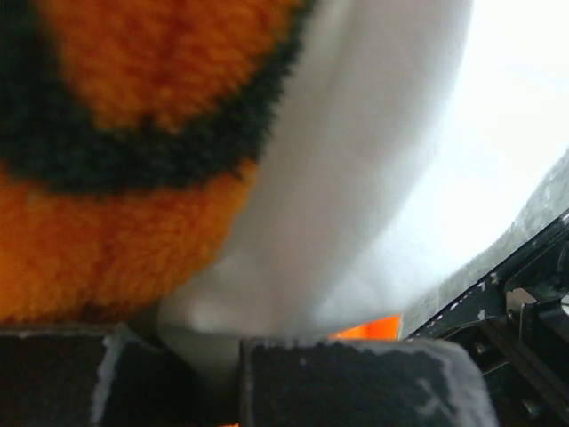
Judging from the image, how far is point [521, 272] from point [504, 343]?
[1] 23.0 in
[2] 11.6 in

[2]

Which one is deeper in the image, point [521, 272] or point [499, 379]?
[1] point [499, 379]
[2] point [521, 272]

[2]

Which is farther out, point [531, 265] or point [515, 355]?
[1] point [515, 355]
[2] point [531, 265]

[2]

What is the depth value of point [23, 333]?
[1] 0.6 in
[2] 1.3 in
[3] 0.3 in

[2]

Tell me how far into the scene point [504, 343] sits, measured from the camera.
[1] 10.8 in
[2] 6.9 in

[2]

